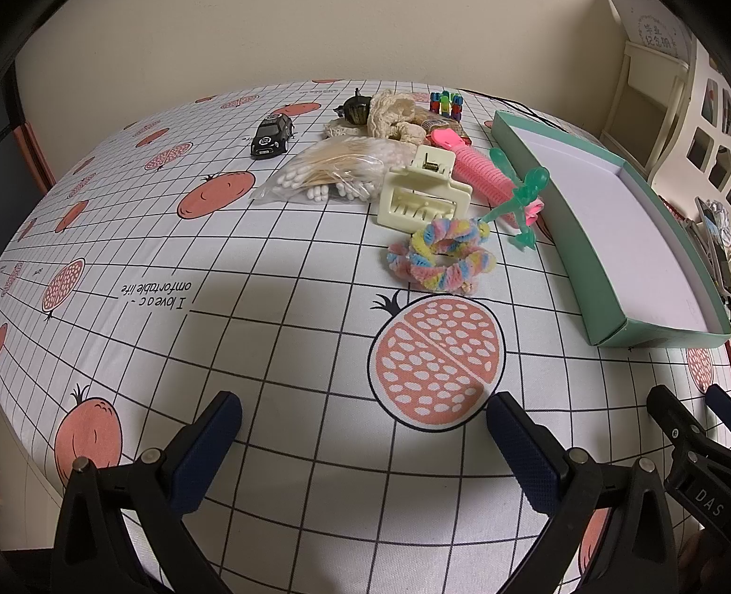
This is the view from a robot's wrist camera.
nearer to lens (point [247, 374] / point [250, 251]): point [247, 374]
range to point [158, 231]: 7.1 in
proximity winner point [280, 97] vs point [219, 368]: point [219, 368]
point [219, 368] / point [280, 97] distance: 18.2 in
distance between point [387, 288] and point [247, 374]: 3.1 in
